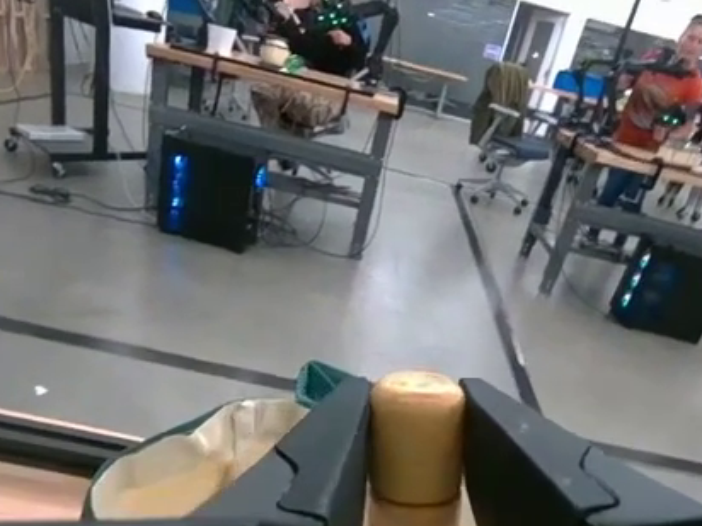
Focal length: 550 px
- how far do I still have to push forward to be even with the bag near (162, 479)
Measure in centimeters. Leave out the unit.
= 6.4
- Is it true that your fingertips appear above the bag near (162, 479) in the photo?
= yes
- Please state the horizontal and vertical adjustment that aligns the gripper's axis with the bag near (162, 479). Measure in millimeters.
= left 83, down 70
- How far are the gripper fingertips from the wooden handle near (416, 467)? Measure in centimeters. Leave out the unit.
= 2.0
